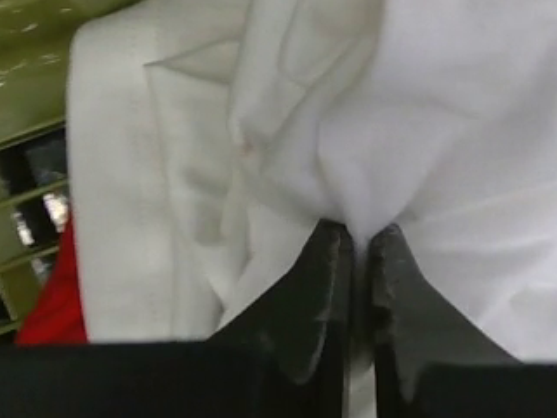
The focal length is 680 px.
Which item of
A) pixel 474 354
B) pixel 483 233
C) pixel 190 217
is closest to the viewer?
pixel 474 354

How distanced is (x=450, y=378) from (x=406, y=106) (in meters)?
0.090

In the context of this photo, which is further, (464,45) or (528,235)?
(528,235)

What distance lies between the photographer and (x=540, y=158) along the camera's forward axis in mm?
129

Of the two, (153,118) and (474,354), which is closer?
(474,354)

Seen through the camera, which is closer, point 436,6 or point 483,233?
point 436,6

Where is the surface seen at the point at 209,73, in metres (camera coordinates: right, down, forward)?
(-0.016, -0.033, 0.164)

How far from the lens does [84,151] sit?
0.559 ft

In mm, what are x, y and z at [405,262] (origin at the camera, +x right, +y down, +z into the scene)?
(22, 9, 116)

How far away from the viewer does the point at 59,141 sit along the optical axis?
0.195m

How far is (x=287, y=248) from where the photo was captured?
0.453 ft

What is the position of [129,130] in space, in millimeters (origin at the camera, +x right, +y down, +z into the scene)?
(-36, -19, 169)

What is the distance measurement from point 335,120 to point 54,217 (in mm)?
107

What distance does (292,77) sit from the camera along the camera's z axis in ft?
0.432

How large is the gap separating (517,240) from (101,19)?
4.43 inches

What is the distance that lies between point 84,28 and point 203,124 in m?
0.039

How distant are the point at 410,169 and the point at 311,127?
20mm

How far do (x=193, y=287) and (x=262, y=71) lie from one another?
0.057 m

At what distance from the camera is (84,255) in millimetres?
170

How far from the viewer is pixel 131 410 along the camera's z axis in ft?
0.117

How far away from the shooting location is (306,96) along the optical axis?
124mm

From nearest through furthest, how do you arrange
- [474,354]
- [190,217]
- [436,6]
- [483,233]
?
1. [474,354]
2. [436,6]
3. [483,233]
4. [190,217]

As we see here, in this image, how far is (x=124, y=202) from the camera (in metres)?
0.170
